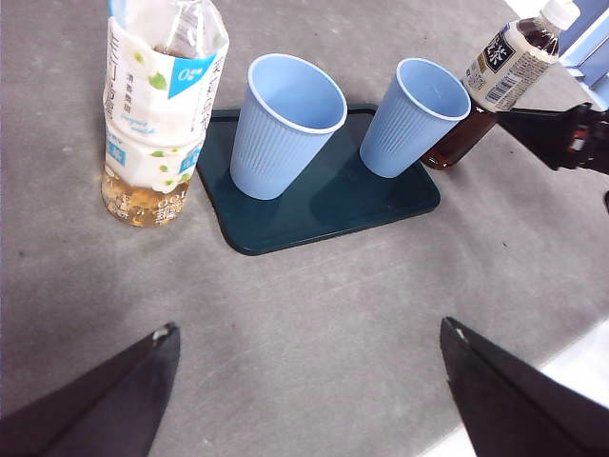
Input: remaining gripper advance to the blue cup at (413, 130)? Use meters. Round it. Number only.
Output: 0.32
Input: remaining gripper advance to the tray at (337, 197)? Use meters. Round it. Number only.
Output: 0.32
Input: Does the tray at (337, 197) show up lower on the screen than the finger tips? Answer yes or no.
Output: no
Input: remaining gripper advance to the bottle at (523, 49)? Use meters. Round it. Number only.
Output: 0.33
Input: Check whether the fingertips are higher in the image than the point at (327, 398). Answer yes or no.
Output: yes
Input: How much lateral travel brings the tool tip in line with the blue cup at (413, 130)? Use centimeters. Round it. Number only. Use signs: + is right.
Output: +10
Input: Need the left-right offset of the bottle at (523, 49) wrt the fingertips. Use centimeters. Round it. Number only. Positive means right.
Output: +20
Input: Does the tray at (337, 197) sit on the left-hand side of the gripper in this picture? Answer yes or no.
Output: no
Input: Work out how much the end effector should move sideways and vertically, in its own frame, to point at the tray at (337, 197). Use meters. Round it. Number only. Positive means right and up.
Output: [+0.03, -0.05]
